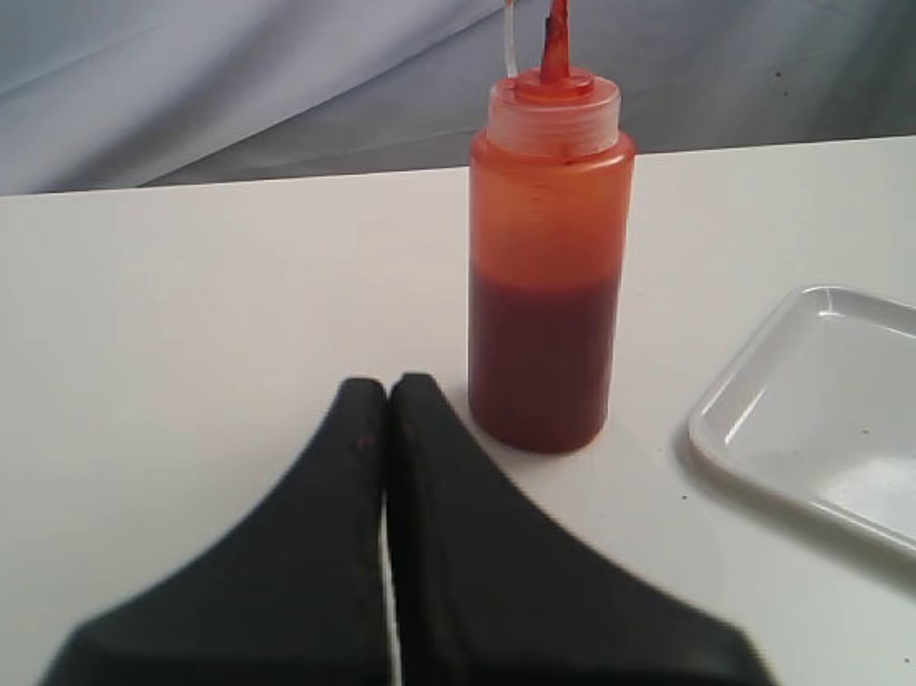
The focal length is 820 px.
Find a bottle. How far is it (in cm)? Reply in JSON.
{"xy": [552, 154], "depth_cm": 32.9}
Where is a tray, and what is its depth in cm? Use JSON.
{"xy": [806, 418], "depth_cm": 40.6}
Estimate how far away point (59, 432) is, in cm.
42.5
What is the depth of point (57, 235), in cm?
63.3
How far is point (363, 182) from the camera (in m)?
0.697
